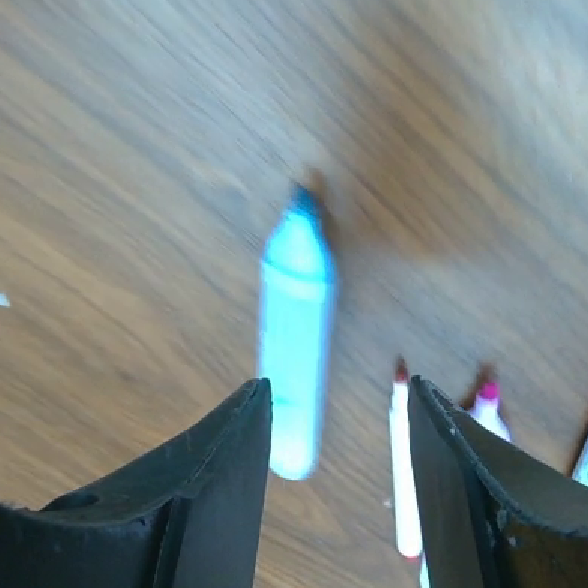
- After rotating this photo by 360 degrees, is the white pen seen at (399, 482) to the left or right of the light-blue pen seen at (299, 276)?
- Right.
- An arrow in the image starts at the white pen seen at (399, 482) and ends at the light-blue pen seen at (299, 276). Ignoring vertical movement, which way does it point, left or right?
- Left.
